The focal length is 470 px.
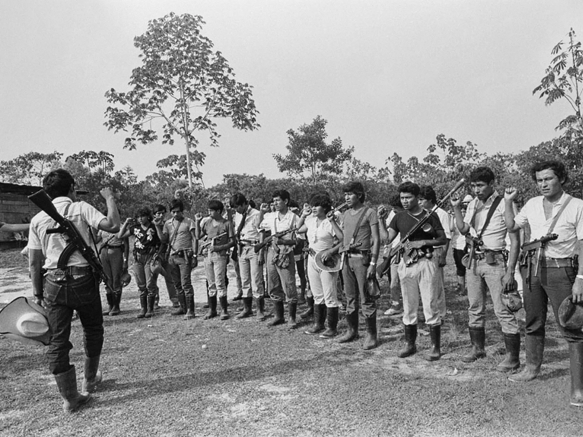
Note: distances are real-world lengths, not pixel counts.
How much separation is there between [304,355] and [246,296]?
243 centimetres

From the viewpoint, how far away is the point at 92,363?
4.50 meters

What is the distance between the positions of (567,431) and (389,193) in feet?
80.2

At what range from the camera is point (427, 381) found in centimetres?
455

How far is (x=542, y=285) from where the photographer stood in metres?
4.12

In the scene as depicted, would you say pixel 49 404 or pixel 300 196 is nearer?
pixel 49 404

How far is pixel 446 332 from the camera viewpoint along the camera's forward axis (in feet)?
20.6

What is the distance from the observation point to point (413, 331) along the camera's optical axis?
5.40m

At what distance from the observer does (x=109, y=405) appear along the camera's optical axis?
4.23 metres

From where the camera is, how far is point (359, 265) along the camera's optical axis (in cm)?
583

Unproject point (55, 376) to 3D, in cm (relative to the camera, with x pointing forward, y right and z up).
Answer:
(403, -200, -134)

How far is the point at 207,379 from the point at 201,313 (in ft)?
11.6

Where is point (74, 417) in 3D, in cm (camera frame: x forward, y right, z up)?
(401, -182, -168)

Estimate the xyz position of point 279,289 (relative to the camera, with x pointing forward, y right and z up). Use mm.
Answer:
(7249, -182, -1085)

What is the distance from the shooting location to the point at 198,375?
4961 mm

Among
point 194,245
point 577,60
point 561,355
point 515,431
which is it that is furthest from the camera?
point 577,60

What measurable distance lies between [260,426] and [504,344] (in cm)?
327

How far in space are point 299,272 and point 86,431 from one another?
537 centimetres

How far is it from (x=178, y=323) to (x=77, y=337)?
57.6 inches

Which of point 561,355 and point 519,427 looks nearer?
point 519,427

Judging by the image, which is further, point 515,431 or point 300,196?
point 300,196

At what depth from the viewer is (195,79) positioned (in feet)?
68.9

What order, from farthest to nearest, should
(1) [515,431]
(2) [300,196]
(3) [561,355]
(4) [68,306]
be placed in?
(2) [300,196] → (3) [561,355] → (4) [68,306] → (1) [515,431]
